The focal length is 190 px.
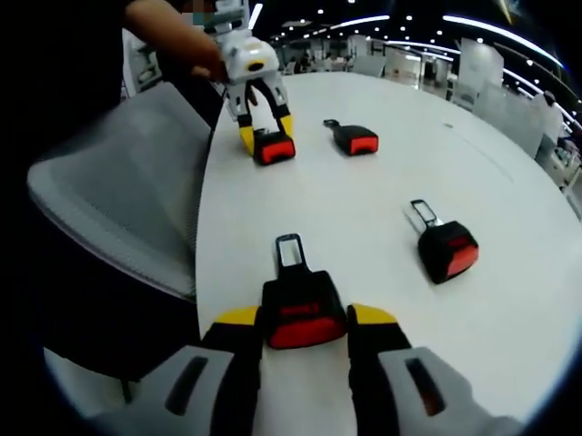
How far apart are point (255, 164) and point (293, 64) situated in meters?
5.856

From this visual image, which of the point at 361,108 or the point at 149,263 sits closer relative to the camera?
the point at 149,263

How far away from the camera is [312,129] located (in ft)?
1.104

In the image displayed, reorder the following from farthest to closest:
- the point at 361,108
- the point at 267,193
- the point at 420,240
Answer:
the point at 361,108
the point at 267,193
the point at 420,240

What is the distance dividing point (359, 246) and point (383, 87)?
0.987m

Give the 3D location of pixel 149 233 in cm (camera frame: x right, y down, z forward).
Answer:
(-15.0, 1.2, 15.1)

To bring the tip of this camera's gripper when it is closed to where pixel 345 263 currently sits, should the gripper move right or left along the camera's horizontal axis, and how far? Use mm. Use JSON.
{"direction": "right", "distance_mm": 34}

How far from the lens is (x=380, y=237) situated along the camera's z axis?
16.2 centimetres

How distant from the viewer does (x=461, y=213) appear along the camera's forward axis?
16.7 cm

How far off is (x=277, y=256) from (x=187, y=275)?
95mm

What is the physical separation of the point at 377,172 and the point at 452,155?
0.639 feet

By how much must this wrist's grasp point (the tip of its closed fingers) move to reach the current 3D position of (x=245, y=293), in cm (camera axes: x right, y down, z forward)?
(-4.6, -0.5, 1.4)

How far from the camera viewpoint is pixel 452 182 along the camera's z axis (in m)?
0.205

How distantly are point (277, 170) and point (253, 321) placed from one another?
20.1cm

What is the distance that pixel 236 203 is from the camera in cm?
21.3

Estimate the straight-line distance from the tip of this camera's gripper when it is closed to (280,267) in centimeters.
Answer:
3.7

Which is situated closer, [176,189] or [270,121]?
[176,189]

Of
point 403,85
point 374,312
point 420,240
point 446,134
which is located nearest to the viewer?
point 374,312

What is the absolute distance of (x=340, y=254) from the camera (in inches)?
6.12

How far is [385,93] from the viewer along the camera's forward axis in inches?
24.12

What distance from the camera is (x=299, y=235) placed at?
173 millimetres

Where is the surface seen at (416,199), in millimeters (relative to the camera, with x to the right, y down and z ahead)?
(136, -26, 189)

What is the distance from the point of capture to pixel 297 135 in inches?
12.63

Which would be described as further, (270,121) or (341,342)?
(270,121)

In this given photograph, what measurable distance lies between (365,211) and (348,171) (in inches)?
2.82

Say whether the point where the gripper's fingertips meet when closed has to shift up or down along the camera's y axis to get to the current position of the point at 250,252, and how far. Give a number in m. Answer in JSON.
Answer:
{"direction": "up", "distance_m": 0.035}

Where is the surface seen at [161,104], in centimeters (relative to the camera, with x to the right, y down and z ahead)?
(-26.4, -22.9, 24.4)
